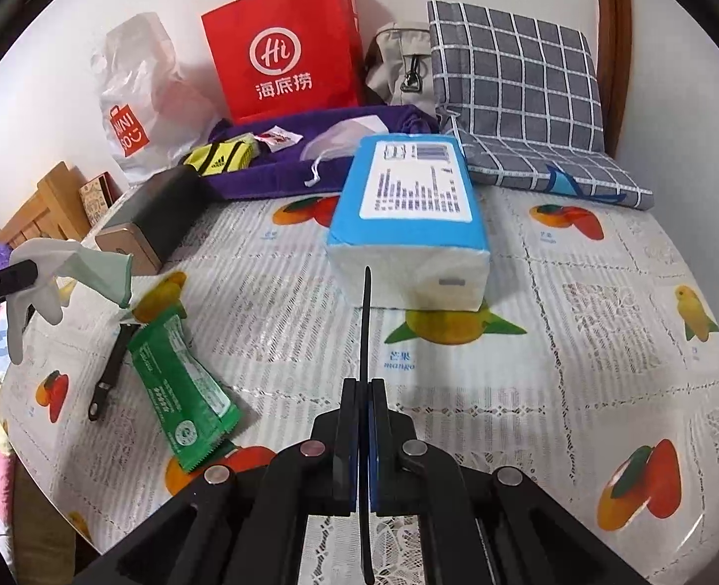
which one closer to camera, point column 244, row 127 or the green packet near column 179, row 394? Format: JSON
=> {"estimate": "green packet near column 179, row 394"}
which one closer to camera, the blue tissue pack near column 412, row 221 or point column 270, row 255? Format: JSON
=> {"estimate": "blue tissue pack near column 412, row 221"}
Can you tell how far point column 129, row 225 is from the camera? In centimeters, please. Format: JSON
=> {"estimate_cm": 22}
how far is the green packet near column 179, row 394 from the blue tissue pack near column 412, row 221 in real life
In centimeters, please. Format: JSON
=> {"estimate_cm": 18}
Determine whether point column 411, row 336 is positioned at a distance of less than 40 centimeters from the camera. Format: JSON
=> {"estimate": true}
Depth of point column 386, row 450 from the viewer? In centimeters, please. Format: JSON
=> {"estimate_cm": 8}
